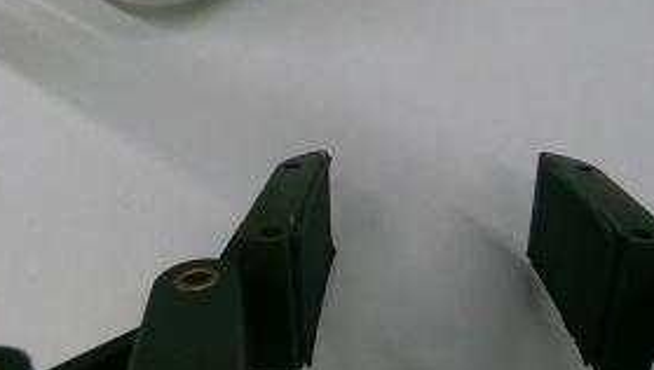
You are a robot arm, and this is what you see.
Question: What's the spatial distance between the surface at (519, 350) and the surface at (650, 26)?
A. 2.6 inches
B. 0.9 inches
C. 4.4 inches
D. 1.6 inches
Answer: C.

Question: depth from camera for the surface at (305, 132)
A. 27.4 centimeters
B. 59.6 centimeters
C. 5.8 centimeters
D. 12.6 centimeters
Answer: D.

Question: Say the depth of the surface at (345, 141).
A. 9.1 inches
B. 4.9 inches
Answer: B.

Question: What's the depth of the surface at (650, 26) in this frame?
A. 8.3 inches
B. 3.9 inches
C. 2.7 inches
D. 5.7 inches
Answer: D.

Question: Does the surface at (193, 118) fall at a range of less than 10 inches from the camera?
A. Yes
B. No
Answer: A.

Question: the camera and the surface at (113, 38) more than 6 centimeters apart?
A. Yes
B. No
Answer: A.

